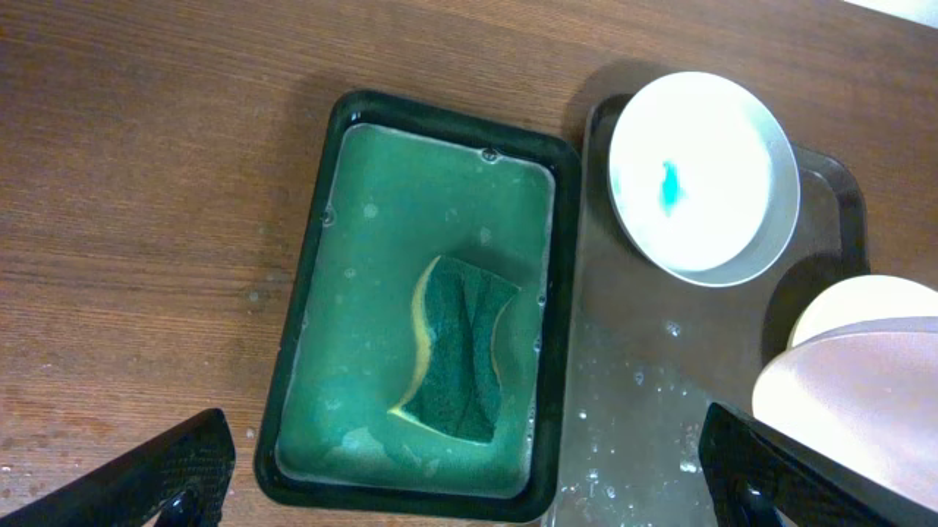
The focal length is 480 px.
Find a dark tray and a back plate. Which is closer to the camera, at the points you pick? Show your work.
Dark tray: at (616, 395), depth: about 37.1 cm
Back plate: at (704, 176), depth: about 43.9 cm
Depths: 37.1 < 43.9
Closer to the camera: dark tray
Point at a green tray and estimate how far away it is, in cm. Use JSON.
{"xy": [315, 236], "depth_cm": 33.5}
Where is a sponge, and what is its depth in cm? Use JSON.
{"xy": [462, 352], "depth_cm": 32.7}
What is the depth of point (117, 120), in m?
0.329
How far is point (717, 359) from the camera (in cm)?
40.0
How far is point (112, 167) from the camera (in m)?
0.321
